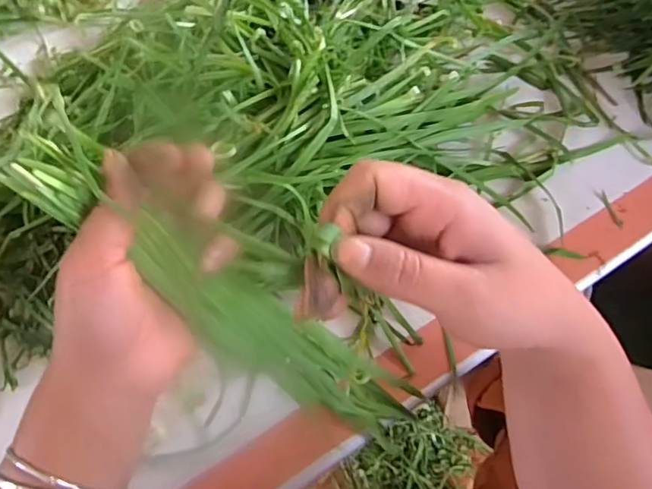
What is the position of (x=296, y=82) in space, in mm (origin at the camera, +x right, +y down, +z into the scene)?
(-22, -118, 397)

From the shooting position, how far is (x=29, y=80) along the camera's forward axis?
20.40 inches

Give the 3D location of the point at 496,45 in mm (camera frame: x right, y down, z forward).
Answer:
(157, -184, 509)

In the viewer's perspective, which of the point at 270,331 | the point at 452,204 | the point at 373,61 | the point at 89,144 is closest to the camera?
the point at 452,204

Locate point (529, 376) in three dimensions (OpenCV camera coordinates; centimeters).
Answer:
(10.0, 6.5, 27.1)

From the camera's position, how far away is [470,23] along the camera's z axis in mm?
512

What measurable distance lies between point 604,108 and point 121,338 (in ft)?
1.395

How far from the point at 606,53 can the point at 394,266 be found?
40.7 centimetres

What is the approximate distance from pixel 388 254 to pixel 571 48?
392 mm

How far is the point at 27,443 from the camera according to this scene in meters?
0.249

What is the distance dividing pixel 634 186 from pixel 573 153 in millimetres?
51

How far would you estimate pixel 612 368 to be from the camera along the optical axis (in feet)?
0.849

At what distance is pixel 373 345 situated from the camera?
1.228 feet

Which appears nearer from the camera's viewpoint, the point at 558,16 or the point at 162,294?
the point at 162,294

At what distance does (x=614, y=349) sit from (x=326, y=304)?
0.138 metres

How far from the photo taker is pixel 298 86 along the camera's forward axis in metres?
0.395

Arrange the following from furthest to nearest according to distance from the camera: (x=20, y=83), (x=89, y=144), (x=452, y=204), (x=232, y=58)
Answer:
(x=20, y=83) > (x=232, y=58) > (x=89, y=144) > (x=452, y=204)

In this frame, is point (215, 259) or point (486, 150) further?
point (486, 150)

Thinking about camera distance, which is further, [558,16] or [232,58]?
[558,16]

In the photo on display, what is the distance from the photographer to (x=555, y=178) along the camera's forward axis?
16.98 inches

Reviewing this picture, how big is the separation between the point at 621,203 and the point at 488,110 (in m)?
0.130

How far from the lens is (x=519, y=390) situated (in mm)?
280

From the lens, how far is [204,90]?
1.421ft
